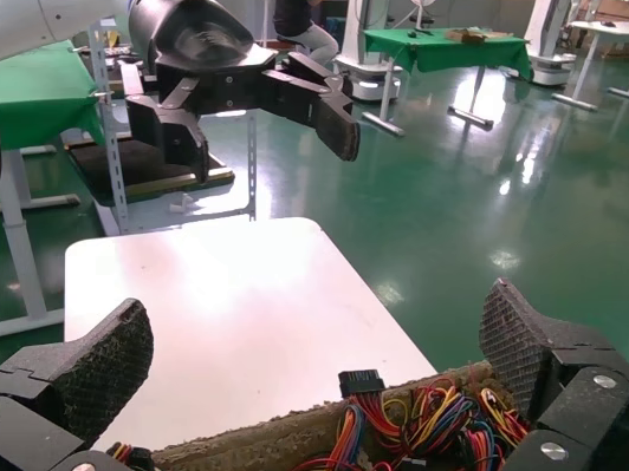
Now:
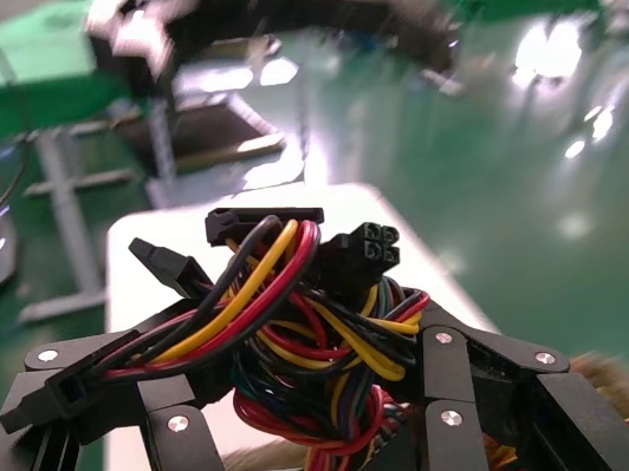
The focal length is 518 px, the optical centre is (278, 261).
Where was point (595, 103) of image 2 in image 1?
[521, 147]
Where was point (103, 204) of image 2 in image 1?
[50, 227]
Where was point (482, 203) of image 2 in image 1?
[419, 236]
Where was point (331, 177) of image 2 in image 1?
[277, 210]
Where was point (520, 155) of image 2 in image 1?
[454, 192]
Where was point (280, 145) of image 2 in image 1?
[229, 177]
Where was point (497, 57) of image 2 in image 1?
[434, 100]
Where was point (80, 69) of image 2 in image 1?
[41, 96]
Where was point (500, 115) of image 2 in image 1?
[437, 155]
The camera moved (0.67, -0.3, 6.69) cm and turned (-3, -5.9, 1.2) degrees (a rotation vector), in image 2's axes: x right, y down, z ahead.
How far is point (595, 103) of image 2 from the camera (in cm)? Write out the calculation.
Same point in image 1: (521, 147)
Lens distortion: small
With the camera's turn undone = (521, 147) rotated by (3, 5.9, -1.2) degrees = (591, 105)
Disparity in x = 591 − 595 = -4 px, too small to triangulate
Estimated depth ≈ 296.6 cm
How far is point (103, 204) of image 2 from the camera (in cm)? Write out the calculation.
Same point in image 1: (50, 227)
Lens distortion: small
With the camera's turn undone = (50, 227) rotated by (3, 5.9, -1.2) degrees = (109, 206)
Disparity in x = 109 − 103 = 6 px, too small to triangulate
Estimated depth ≈ 246.2 cm
